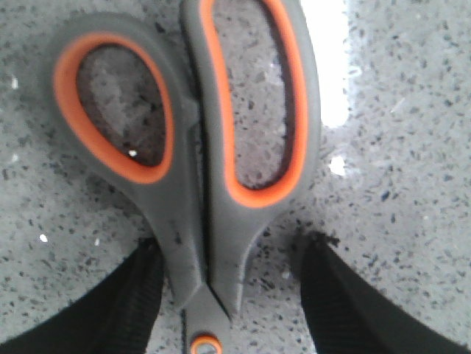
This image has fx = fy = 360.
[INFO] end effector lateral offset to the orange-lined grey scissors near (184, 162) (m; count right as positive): -0.015
